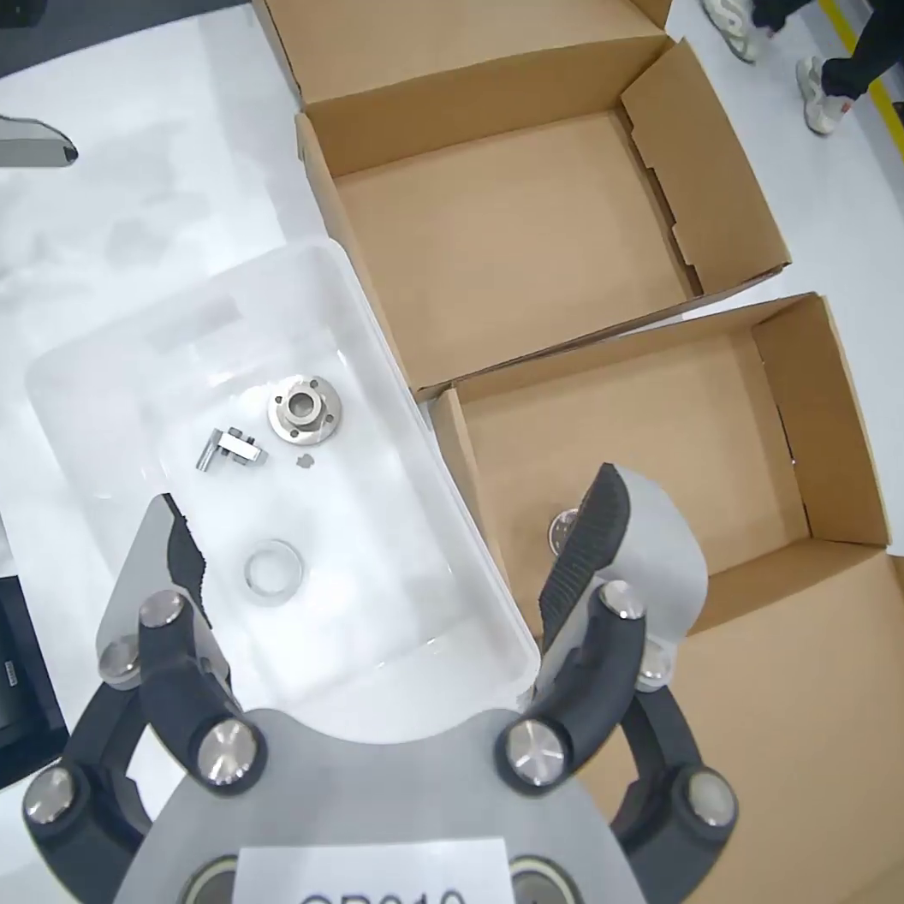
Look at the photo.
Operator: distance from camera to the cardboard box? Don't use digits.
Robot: Thirty-five centimetres.
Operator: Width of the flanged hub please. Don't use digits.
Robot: Six centimetres.
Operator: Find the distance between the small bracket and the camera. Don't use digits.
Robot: Thirty-two centimetres.
